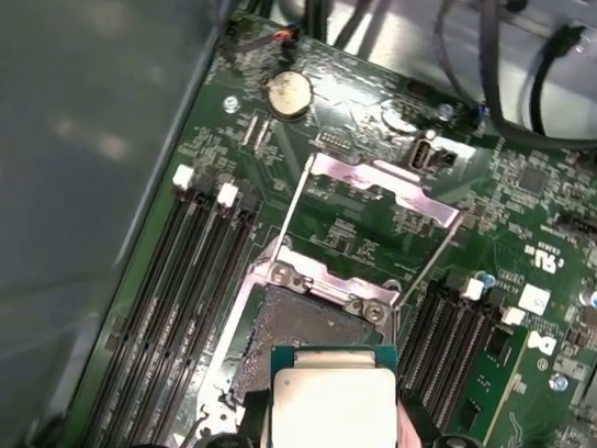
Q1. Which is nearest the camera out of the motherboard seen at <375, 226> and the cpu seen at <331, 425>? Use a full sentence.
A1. Depth-wise, of the motherboard seen at <375, 226> and the cpu seen at <331, 425>, the nearer is the cpu.

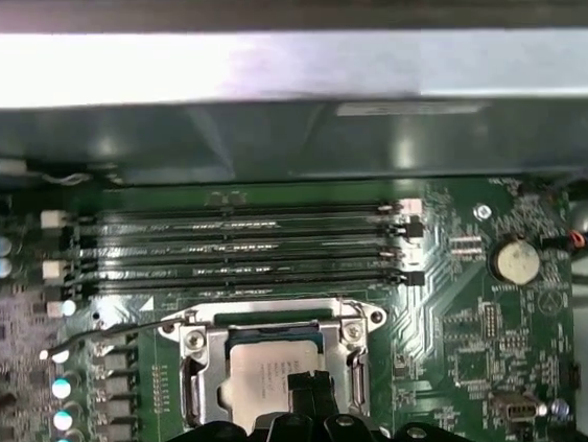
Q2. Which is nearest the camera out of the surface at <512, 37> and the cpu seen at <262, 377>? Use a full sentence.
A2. Depth-wise, of the surface at <512, 37> and the cpu seen at <262, 377>, the nearer is the surface at <512, 37>.

